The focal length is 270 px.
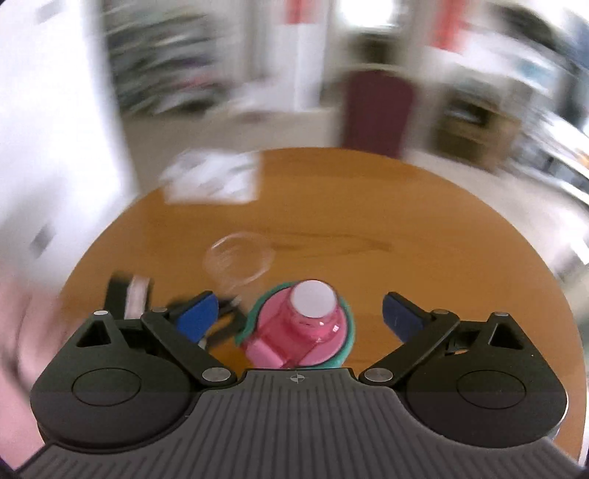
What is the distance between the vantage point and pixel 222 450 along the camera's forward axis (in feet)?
0.13

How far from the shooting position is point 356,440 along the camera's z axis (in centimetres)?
4.3

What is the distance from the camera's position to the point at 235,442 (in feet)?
0.14

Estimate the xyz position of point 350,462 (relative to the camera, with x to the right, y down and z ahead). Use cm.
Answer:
(0.9, 4.0, 3.8)

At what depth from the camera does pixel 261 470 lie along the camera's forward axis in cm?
3.7

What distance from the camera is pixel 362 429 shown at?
46mm

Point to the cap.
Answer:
[313,298]

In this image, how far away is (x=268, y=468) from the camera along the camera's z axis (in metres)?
0.04

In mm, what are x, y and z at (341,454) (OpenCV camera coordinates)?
(8, 39, 40)

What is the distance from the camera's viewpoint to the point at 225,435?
44 mm

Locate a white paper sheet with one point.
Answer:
(214, 178)

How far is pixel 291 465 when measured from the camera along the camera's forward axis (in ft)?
0.12
